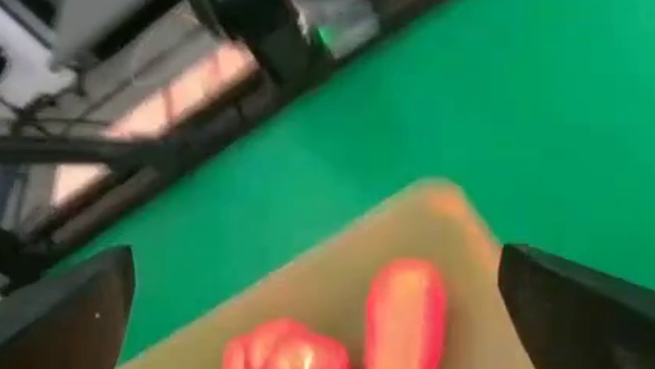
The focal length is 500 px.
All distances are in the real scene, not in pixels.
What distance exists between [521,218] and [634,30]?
0.487ft

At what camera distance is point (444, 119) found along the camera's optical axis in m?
0.370

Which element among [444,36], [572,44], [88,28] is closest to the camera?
[572,44]

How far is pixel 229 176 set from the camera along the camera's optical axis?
456mm

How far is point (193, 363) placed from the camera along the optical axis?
28.4 cm

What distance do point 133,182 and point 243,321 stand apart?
0.286 m

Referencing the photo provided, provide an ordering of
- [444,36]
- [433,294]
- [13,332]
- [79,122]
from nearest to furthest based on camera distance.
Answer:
[13,332] → [433,294] → [444,36] → [79,122]

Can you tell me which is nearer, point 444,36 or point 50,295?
point 50,295

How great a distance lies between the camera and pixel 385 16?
0.453m

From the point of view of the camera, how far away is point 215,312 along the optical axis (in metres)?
0.276

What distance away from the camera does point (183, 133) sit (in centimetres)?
49.9

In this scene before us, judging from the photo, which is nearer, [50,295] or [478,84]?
[50,295]

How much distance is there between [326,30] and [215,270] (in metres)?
0.236

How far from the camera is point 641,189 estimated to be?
0.277 m

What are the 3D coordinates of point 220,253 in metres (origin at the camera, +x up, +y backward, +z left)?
(-0.057, -0.405, 0.088)

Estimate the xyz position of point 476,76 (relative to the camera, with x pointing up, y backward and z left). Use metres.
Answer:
(0.079, -0.379, -0.108)

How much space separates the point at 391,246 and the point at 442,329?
0.158 ft

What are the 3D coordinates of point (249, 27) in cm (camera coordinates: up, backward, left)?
(13.0, -41.0, 6.5)

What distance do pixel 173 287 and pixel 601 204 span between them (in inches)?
12.27

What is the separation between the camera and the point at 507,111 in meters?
0.347

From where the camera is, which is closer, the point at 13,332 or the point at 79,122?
the point at 13,332

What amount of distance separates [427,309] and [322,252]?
59 millimetres

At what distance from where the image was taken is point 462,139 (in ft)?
1.155
